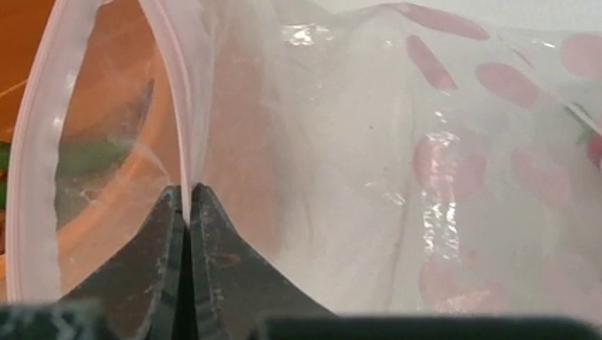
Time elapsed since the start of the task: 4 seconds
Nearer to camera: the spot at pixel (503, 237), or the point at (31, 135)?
point at (31, 135)
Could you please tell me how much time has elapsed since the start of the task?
4 seconds have elapsed since the start of the task.
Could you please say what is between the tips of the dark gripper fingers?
The pink edge of the bag
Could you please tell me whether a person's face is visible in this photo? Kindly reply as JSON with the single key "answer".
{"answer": "no"}
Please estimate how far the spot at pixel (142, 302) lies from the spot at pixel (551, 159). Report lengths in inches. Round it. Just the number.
12
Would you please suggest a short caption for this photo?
Gripper holding a clear plastic bag's edge
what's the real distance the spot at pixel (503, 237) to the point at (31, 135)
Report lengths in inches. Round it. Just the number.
10
